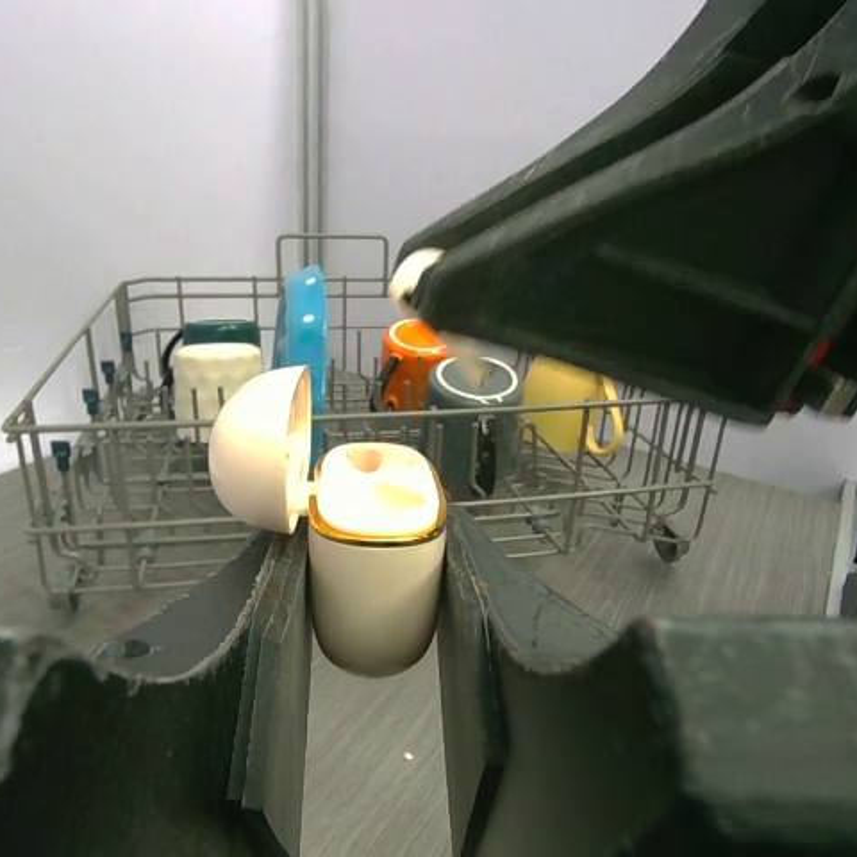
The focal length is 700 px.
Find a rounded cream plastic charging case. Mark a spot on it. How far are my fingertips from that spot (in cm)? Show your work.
Where the fingertips would meet: at (375, 518), depth ≈ 14.9 cm
Rounded cream plastic charging case: at (375, 507), depth ≈ 10.9 cm
Ahead = object depth - fingertip depth = 10.9 - 14.9 = -4.0 cm
Right of the fingertips ≈ 0.1 cm
Down from the fingertips ≈ -0.7 cm
Straight-line distance = √(ahead² + right² + down²) = √((-4.0)² + 0.1² + (-0.7)²) = 4.1 cm
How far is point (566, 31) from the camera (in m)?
0.736
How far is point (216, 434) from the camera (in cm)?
10.5
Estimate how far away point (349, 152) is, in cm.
93.5
